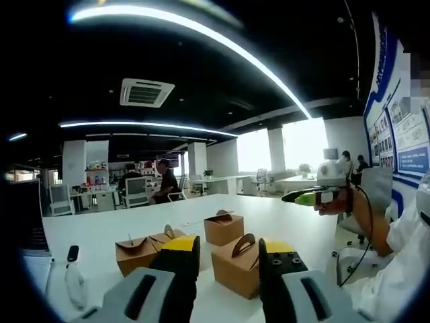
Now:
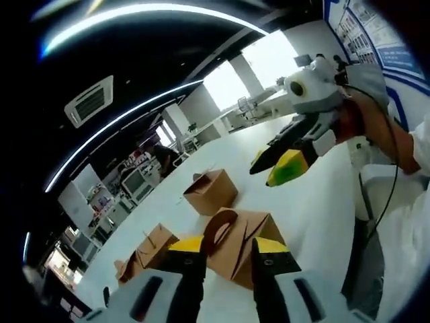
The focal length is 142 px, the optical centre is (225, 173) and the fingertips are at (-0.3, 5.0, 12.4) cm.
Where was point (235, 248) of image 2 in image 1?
[248, 263]
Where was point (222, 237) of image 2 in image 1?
[241, 252]
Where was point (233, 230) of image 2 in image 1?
[250, 249]
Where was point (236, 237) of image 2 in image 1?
[250, 255]
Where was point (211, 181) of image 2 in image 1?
[232, 220]
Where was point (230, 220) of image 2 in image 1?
[251, 241]
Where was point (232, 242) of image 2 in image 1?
[246, 258]
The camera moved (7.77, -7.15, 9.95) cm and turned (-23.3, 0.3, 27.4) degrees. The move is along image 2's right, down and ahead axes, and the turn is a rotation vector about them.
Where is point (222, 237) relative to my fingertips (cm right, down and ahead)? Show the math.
In image 1: (241, 252)
Lens distortion: significant, but it mostly cancels in the depth
With the camera's turn undone = (241, 252) rotated by (23.3, -0.3, -27.4) degrees = (257, 176)
Disparity in y = 176 − 237 = -61 px
Pixels from centre = 176 − 173 = 3 px
Depth = (focal length × move down − pixels from centre × move ahead) ÷ disparity = (142 × (-7.15) − 3 × 9.95) ÷ (-61) = (-1015.3 − 29.85) ÷ (-61) = -1045.15 ÷ (-61) = 17.1 cm
Right of the camera ≈ -0.4 cm
Down from the camera ≈ 8.4 cm
Offset = (right, down, depth) − fingertips = (-0.4, 8.4, 17.1) − (-0.3, 5.0, 12.4) = (-0.1, 3.4, 4.7) cm
Between the fingers? no
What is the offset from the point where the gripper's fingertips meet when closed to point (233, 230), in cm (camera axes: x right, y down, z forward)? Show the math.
In image 1: (250, 249)
Lens distortion: significant, but it mostly cancels in the depth
With the camera's turn undone = (250, 249) rotated by (23.3, -0.3, -27.4) degrees = (263, 170)
Disparity in y = 170 − 230 = -60 px
Pixels from centre = 170 − 173 = -3 px
Depth = (focal length × move down − pixels from centre × move ahead) ÷ disparity = (142 × (-7.15) − (-3) × 9.95) ÷ (-60) = (-1015.3 − (-29.85)) ÷ (-60) = -985.45 ÷ (-60) = 16.4 cm
Right of the camera ≈ 1.0 cm
Down from the camera ≈ 7.0 cm
Offset = (right, down, depth) − fingertips = (1.0, 7.0, 16.4) − (-0.3, 5.0, 12.4) = (1.3, 2.0, 4.0) cm
Between the fingers? no
